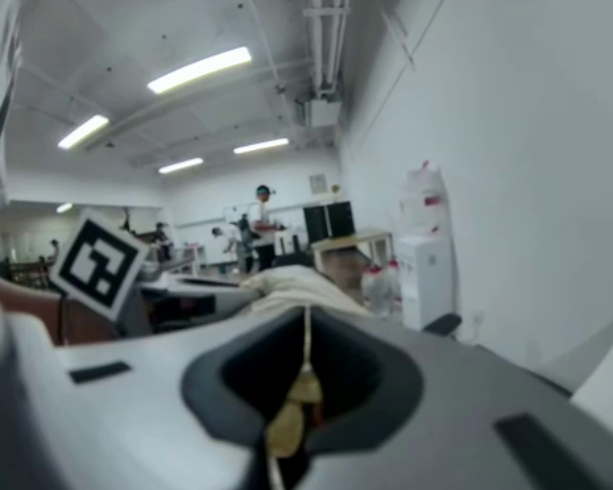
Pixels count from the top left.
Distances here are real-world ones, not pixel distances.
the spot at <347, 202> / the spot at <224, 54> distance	2.25 m.
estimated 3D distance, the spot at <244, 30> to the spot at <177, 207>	5.12 m.
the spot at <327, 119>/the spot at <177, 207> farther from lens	The spot at <177, 207>.
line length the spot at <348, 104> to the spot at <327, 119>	0.49 m.
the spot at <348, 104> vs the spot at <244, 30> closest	The spot at <244, 30>.
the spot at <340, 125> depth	3.78 m.
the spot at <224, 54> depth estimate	1.30 m.
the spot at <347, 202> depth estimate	2.60 m.
